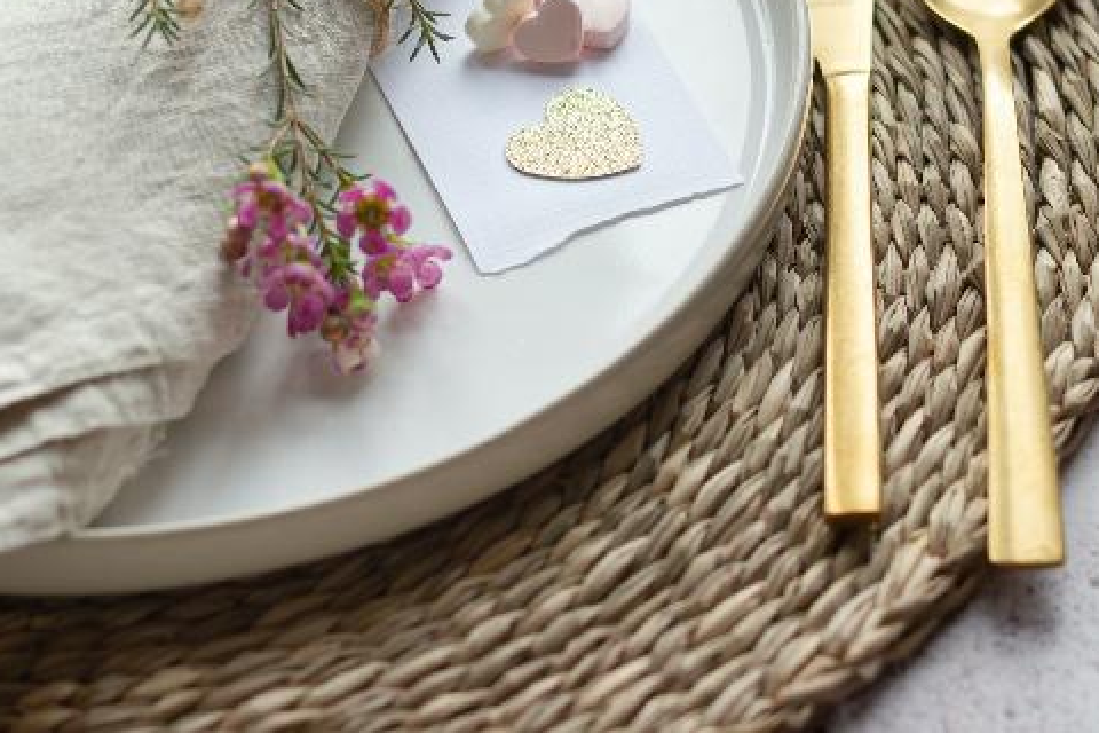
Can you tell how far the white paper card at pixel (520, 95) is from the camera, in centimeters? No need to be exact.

About 73 centimeters

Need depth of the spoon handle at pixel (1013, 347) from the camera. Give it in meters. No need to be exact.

About 0.69 meters

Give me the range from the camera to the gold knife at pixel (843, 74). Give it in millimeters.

About 746 millimeters

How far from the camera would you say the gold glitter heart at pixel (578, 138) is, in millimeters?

About 714 millimeters

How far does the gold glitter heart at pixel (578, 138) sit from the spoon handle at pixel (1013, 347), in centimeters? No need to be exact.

About 11 centimeters

